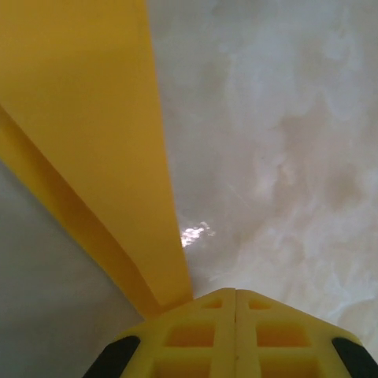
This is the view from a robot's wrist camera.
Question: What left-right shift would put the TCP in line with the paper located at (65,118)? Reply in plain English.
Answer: The left/right gap between the gripper fingers and the paper located at (65,118) measures 1.5 inches left.

